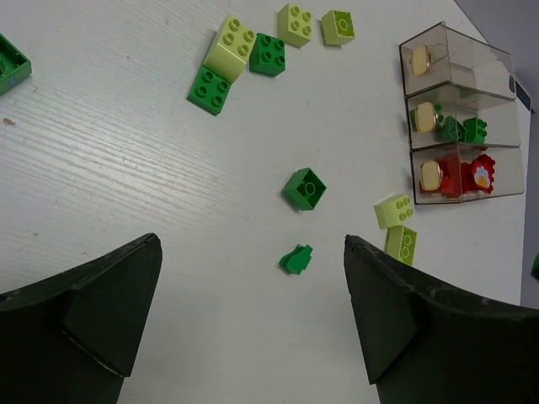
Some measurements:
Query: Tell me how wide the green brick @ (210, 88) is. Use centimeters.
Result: 3.1 centimeters
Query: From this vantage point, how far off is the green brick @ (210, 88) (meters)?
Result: 0.299 meters
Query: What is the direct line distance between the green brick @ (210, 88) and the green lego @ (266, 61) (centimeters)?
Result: 6.6 centimeters
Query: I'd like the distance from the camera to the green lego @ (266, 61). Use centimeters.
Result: 32.2 centimeters
